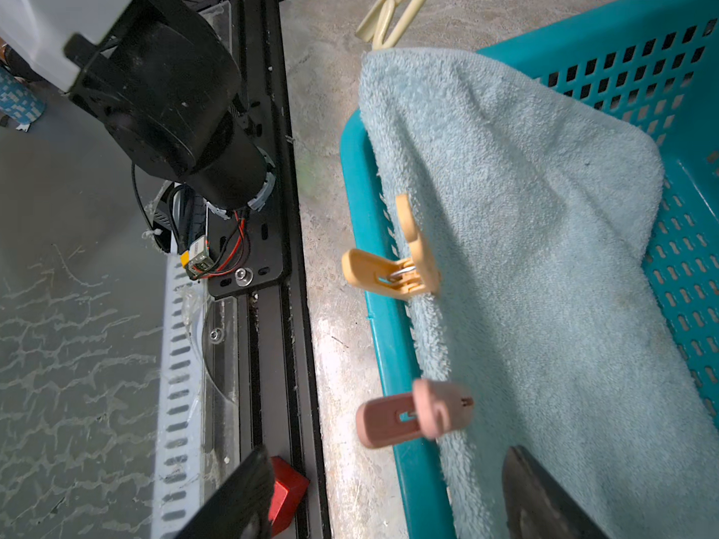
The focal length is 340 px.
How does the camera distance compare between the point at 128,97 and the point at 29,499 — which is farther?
the point at 29,499

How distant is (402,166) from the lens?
15.8cm

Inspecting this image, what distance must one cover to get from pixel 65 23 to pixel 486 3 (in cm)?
35.2

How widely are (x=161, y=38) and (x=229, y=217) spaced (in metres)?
0.13

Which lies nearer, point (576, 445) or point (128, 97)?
point (576, 445)

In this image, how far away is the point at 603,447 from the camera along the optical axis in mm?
159

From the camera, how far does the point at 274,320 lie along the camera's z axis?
27.9 centimetres

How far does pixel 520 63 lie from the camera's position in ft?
0.62

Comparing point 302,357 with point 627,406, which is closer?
point 627,406

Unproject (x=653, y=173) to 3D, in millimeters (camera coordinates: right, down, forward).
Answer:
(187, -57, 203)

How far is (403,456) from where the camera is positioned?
13.2 cm

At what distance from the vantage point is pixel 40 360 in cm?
32.6

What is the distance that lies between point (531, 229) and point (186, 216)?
0.30 meters

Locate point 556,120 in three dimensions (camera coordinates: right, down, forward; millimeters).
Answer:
(115, -80, 190)

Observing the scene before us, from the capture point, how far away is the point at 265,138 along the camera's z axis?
1.108ft

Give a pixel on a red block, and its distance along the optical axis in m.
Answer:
[287, 489], 0.208 m

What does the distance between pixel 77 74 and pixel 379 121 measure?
15.8 cm

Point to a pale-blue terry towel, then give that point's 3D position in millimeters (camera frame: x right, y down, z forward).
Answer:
[542,267], at (104, -1, 185)

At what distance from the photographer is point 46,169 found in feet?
1.39
